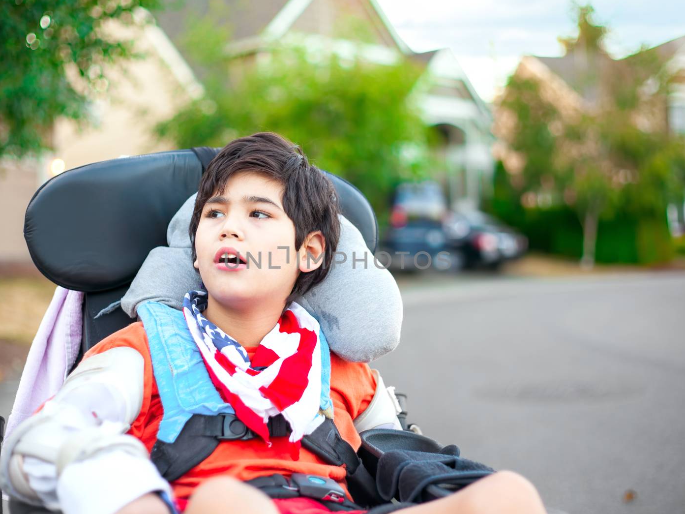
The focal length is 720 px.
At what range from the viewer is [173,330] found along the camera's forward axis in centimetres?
200

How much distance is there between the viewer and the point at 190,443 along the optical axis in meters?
1.84

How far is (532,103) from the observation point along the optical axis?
754 inches

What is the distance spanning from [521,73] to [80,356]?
1909 centimetres

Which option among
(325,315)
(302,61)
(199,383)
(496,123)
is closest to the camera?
(199,383)

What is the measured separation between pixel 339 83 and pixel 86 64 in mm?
7871

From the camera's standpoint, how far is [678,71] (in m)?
15.8

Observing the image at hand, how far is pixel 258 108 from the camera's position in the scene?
1351 cm

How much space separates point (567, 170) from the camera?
18.9 m

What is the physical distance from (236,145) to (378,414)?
96 centimetres

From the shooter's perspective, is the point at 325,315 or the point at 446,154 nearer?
the point at 325,315

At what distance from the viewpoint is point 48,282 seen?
11.1m

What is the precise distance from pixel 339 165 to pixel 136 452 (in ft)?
39.9

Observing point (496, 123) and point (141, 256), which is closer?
point (141, 256)

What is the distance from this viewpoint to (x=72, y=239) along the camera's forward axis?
2.29m

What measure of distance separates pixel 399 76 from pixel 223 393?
40.6 feet

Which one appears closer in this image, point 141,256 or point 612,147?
point 141,256

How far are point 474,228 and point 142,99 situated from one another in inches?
332

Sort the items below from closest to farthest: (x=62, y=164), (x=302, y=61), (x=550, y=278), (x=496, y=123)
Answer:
(x=62, y=164)
(x=302, y=61)
(x=550, y=278)
(x=496, y=123)

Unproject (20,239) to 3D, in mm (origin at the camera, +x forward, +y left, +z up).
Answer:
(15220, 6802, 363)

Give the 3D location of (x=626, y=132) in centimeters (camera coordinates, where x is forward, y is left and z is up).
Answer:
(1812, -709, 310)

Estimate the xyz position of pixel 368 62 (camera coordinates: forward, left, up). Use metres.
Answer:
(13.92, -0.50, 3.74)

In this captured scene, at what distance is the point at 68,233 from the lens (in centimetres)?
229
